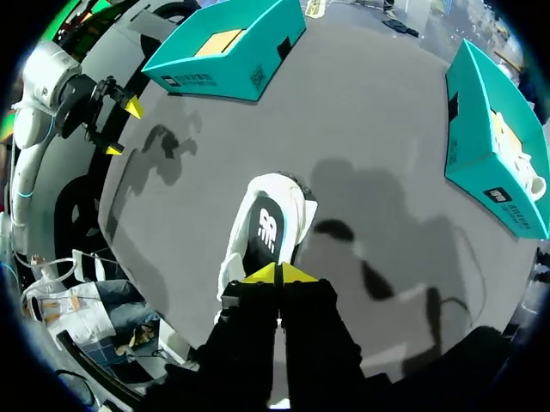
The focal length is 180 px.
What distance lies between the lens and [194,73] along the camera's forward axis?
0.285 meters

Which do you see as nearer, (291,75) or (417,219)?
(417,219)

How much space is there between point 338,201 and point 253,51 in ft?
0.994

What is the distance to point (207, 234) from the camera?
339 millimetres

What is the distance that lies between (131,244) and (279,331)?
49.1cm

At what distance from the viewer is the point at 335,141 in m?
0.290

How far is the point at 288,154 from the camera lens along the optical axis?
1.021 feet

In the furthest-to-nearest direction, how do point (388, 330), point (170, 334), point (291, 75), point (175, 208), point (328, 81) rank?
1. point (170, 334)
2. point (175, 208)
3. point (291, 75)
4. point (328, 81)
5. point (388, 330)

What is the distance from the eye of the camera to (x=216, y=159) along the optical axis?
0.354 m

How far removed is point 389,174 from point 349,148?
0.082 meters

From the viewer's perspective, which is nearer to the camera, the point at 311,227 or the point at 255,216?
the point at 255,216

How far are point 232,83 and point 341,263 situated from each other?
14.97 inches

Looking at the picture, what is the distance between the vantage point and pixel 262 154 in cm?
32.5

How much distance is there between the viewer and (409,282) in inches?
8.85

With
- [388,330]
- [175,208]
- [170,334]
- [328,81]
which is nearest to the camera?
[388,330]

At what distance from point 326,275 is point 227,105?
402 millimetres

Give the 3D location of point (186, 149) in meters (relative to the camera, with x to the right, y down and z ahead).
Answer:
(-0.213, -0.115, 0.384)

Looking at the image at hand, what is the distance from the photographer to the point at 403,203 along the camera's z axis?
0.807ft

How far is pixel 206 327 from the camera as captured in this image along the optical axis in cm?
31.7

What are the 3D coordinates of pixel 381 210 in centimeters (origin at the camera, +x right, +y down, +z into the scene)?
(16.7, 2.0, 25.6)

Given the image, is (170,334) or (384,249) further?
(170,334)

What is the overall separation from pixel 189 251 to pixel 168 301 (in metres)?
0.180

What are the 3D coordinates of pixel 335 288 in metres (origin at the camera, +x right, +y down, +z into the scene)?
(0.096, 0.149, 0.262)
